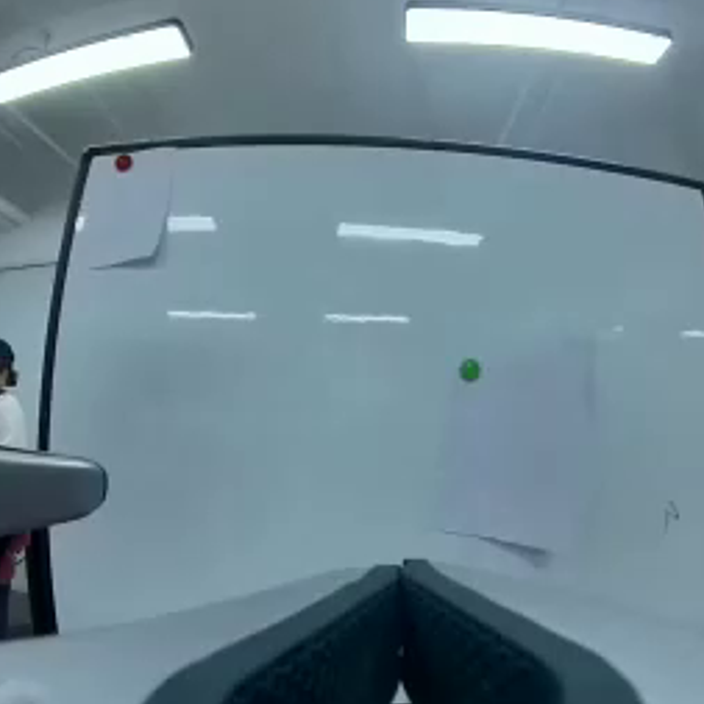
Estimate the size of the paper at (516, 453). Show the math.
True span ≈ 26.8 cm
Opposite edges: (516, 357), (516, 543)
Span in pixels = 543 - 357 = 186 px
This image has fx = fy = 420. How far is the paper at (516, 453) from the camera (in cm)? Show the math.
Depth = focal length · true span / span in pixels = 420 · 26.8 / 186 = 60.5 cm
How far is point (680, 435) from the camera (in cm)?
60.9
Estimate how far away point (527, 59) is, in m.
2.149
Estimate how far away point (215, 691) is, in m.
0.045
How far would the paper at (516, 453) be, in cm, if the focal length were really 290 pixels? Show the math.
Depth = focal length · true span / span in pixels = 290 · 26.8 / 186 = 41.8 cm
